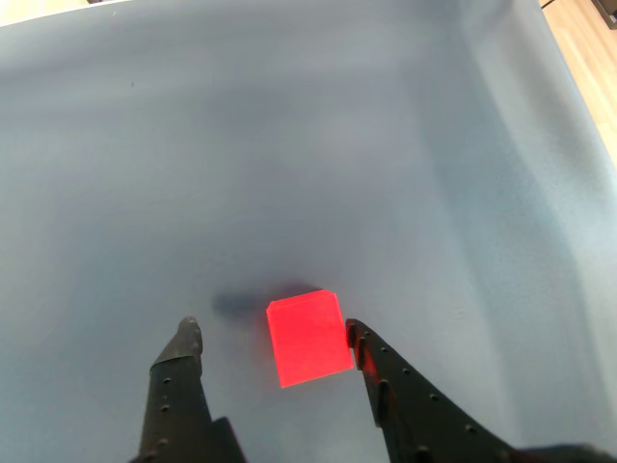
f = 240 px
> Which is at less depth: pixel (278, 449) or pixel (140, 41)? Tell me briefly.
Checking pixel (278, 449) against pixel (140, 41), the one with less depth is pixel (278, 449).
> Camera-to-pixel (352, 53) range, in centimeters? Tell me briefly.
The estimated depth of pixel (352, 53) from the camera is 18.2 centimeters.
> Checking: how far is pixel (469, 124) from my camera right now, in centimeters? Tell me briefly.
The z-distance from the camera to pixel (469, 124) is 18.5 centimeters.
